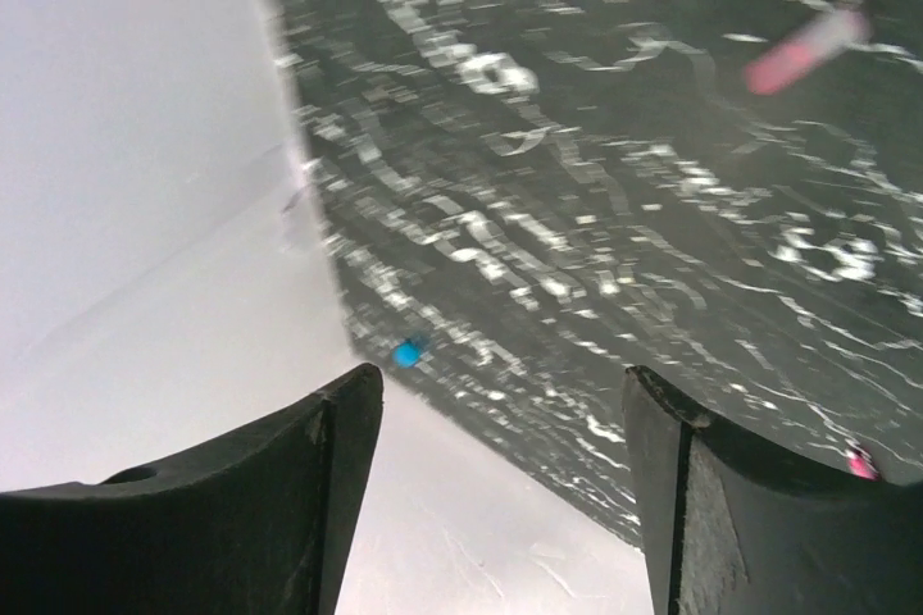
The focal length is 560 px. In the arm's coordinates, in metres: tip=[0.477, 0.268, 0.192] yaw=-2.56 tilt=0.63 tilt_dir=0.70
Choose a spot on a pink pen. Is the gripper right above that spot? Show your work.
Pink pen: pixel (839, 28)
Spot straight below the gripper: (742, 86)
Gap right in the image ≈ 0.026 m
Gap up in the image ≈ 0.032 m
Image right, in the arm's axes = (cos(yaw), sin(yaw)) = (cos(-2.56), sin(-2.56)) = (-0.836, -0.549)
Image up, in the arm's axes = (-sin(yaw), cos(yaw)) = (0.549, -0.836)
Move = gap right × image right + gap up × image up = 0.026 × (-0.836, -0.549) + 0.032 × (0.549, -0.836) = (-0.004, -0.041) m
New position = tip + move = (0.477, 0.268) + (-0.004, -0.041) = (0.473, 0.227) m
Length of the move = √((-0.004)² + (-0.041)²) = 0.041 m
Lined up (within 0.02 m)? 0.041 ≥ 0.02, so no
